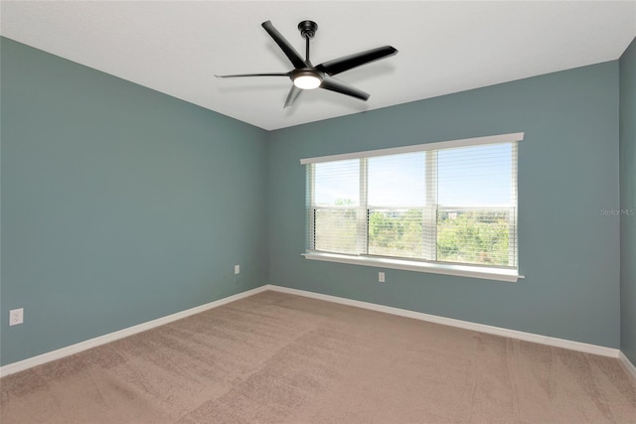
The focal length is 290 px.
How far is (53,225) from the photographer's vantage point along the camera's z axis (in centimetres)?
255

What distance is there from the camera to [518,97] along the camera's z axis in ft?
9.87

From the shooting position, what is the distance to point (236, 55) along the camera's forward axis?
8.37 ft

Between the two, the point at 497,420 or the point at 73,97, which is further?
the point at 73,97

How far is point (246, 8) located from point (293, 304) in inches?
135

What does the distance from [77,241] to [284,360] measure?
224 cm

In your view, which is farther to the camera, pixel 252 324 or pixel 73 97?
pixel 252 324

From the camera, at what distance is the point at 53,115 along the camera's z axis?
2553mm

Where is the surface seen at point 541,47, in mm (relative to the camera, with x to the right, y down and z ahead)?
(1882, -1391, 2416)

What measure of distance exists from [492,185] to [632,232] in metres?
1.15

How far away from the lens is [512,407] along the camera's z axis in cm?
194

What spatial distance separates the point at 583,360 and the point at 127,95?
5.11m

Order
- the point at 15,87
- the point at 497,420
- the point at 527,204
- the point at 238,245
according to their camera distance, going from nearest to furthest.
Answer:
the point at 497,420 < the point at 15,87 < the point at 527,204 < the point at 238,245

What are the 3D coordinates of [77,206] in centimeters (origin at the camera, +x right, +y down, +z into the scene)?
(-227, -6, 270)

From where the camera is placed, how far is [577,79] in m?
2.75

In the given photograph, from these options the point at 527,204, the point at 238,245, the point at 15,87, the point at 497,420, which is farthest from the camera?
the point at 238,245

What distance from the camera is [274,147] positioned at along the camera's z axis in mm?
4891

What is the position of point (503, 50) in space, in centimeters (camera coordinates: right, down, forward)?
(160, -139, 247)

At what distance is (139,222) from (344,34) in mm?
2830

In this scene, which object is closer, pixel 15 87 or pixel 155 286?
pixel 15 87

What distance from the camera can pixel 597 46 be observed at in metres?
2.39

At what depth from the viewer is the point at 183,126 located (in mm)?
3625

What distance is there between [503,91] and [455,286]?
2.21 meters
